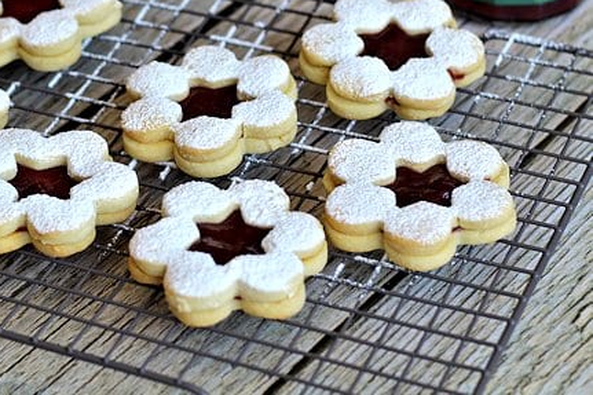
> Measure the flower-shaped cookie at 229,252 for me, longest side. Report lengths in inches.
2.1
> Measure the red jam filling at 230,238 for me, longest side. Report lengths in inches.
0.8
